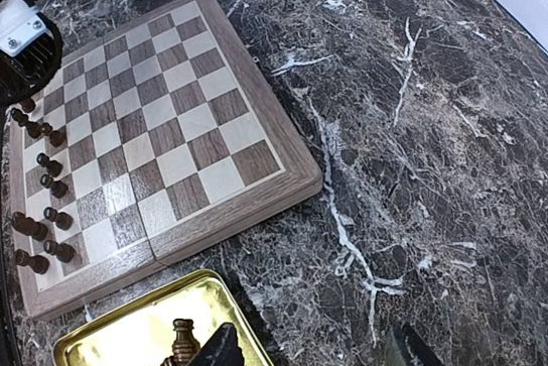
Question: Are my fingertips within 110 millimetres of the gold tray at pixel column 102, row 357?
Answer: No

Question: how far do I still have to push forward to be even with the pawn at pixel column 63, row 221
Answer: 129 millimetres

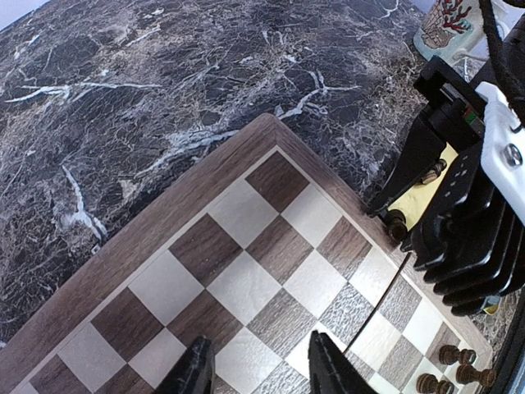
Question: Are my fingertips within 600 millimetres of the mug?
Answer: Yes

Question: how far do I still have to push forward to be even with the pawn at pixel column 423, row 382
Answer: 15 millimetres

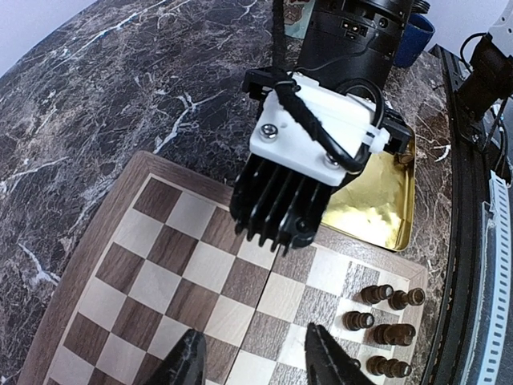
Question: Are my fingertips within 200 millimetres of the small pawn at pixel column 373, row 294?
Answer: Yes

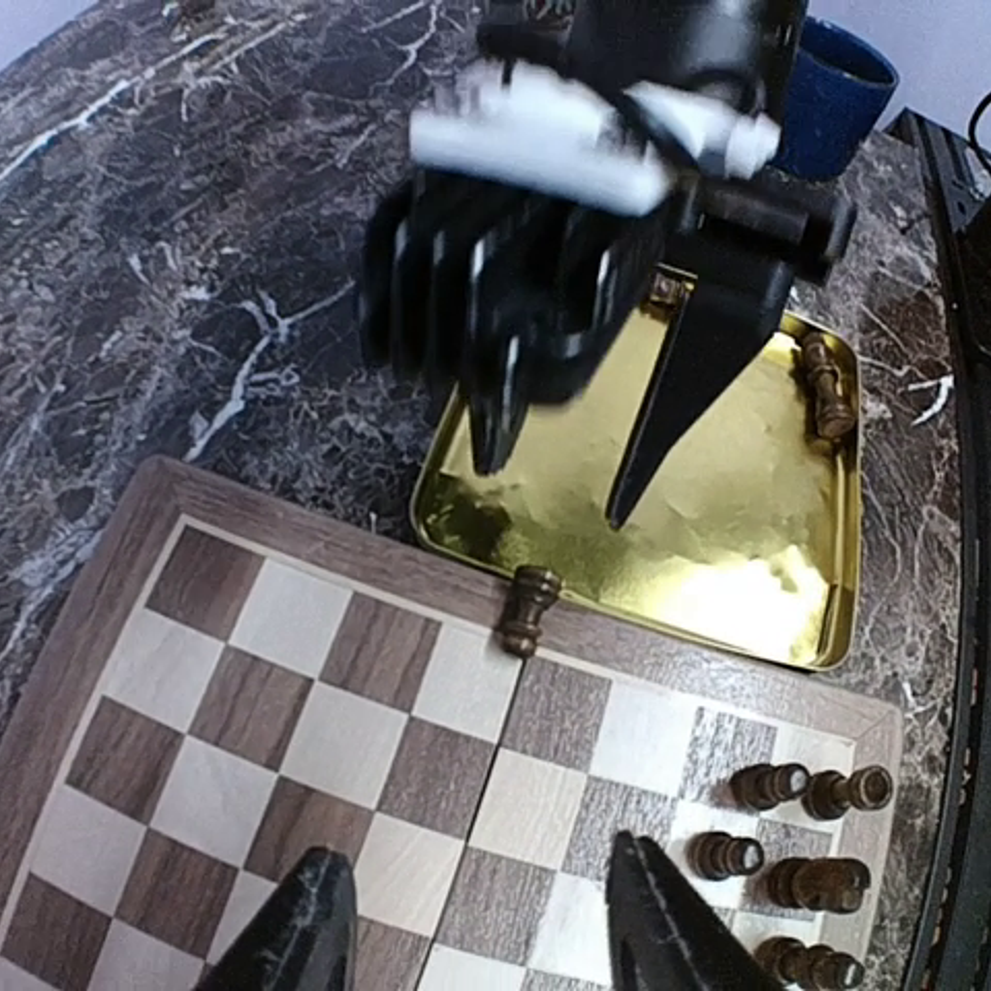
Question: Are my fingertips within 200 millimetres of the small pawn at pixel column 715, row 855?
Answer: Yes

